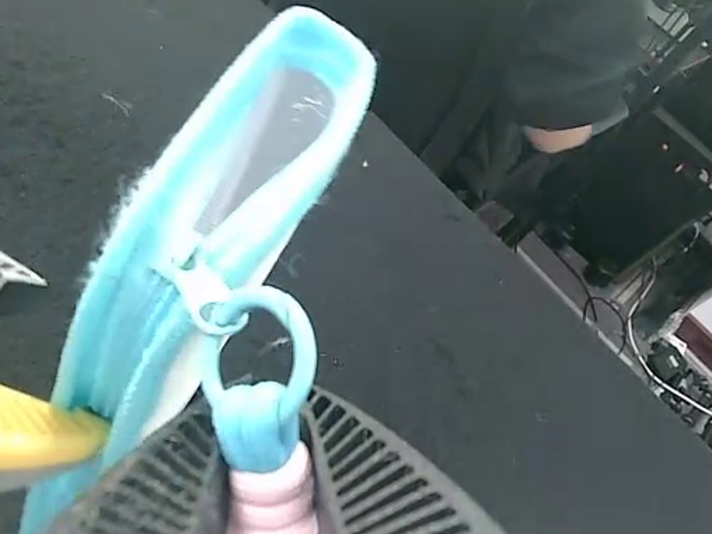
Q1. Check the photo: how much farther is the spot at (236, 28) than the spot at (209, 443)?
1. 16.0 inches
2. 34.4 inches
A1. 1.

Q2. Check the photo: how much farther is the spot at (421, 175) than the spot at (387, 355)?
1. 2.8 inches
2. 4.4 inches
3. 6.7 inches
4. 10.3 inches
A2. 2.

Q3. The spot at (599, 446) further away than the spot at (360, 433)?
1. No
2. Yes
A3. 2.

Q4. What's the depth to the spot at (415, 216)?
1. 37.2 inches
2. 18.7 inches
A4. 2.

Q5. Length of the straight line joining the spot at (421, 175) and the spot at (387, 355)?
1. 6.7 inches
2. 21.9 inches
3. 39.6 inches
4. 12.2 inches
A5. 1.

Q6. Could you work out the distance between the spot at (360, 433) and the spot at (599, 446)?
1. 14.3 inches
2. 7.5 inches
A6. 1.

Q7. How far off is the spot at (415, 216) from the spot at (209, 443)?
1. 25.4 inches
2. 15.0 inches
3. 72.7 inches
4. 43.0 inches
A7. 2.

